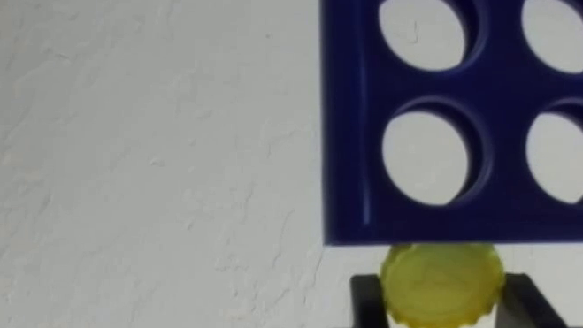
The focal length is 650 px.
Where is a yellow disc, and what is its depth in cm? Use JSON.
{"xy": [441, 277], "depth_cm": 16.1}
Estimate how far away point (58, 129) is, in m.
0.252
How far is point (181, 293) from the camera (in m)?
0.285
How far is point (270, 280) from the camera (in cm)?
31.9
